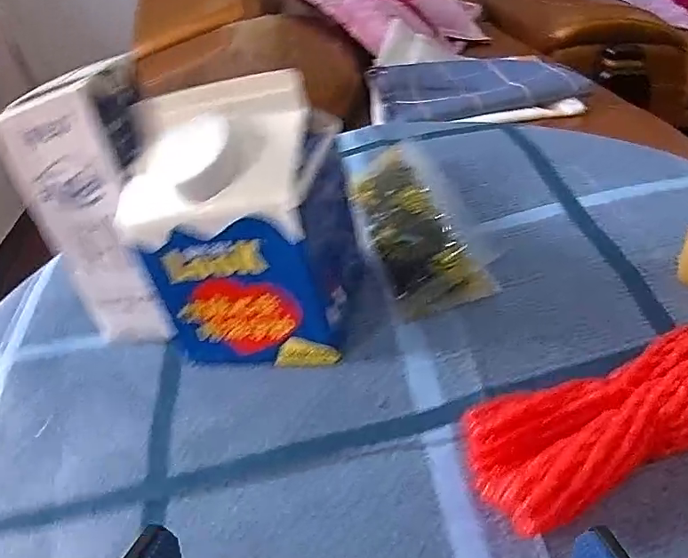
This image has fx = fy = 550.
The spot at (33, 134) lies at roughly 192 mm from the camera.
Seen from the camera, the spot at (622, 32) lies at a depth of 1410 mm.
Measured point to point, the spot at (33, 134) and the spot at (148, 27) are 1068 mm apart.
The depth of the spot at (45, 21) is 1957 mm.
In this image, the depth of the spot at (305, 71) is roughly 983 mm.
The spot at (148, 27) sits 1079 mm from the camera.
